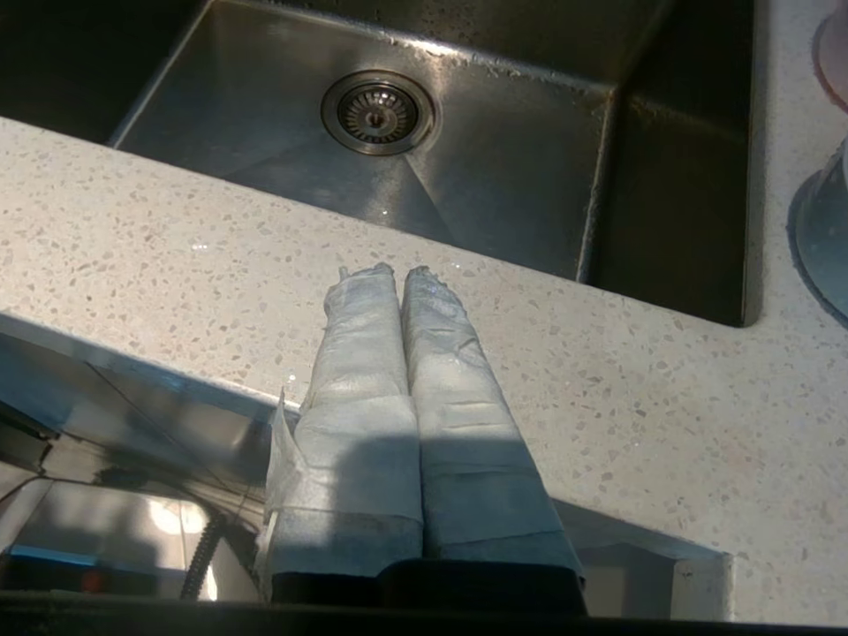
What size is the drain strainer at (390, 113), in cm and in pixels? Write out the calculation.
True span ≈ 12.1 cm
Endpoints: (321, 113), (432, 113)
Apparent span = 432 − 321 = 111 px
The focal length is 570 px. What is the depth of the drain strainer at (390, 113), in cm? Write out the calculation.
Distance from the camera = focal length × true span ÷ apparent span = 570 × 12.1 ÷ 111 = 62.1 cm
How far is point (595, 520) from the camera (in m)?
0.231
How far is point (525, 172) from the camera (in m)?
0.591
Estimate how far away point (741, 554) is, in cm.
21.8
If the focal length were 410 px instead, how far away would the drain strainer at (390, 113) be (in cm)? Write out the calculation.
Distance from the camera = focal length × true span ÷ apparent span = 410 × 12.1 ÷ 111 = 44.7 cm
